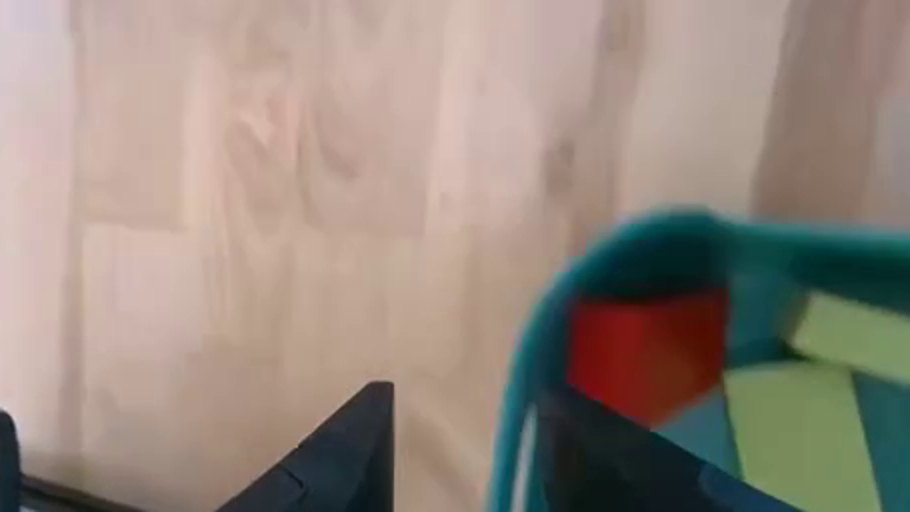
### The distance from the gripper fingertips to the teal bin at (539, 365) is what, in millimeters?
32 mm

